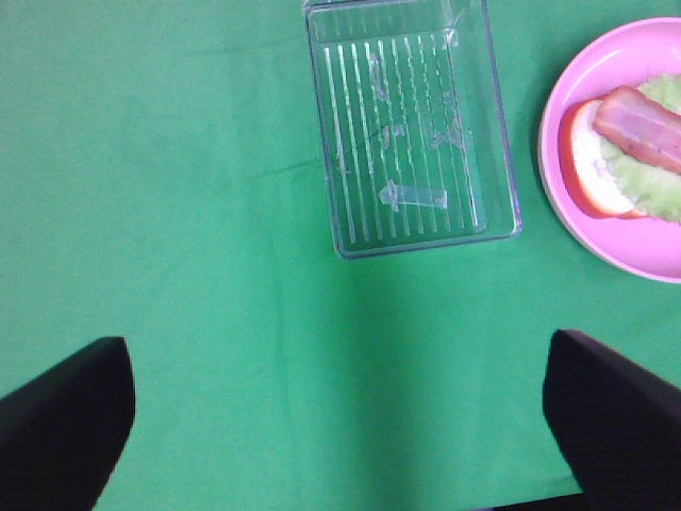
How much more must the gripper move forward for its fingers to be level with the bacon strip @ (x=630, y=119)? A rough figure will do.
The fingertips would draw level with the bacon strip @ (x=630, y=119) after a forward move of 30 cm.
Relative to my gripper, is the bacon strip @ (x=630, y=119) on the left or the right?
To center on the bacon strip @ (x=630, y=119), the arm must translate right.
In the gripper's own coordinates, how far up or down is the bacon strip @ (x=630, y=119) from its approach axis? A rough figure will do.
Viewed through the wrist-mounted camera, the bacon strip @ (x=630, y=119) is displaced vertically from the gripper's boresight by 1 cm up.
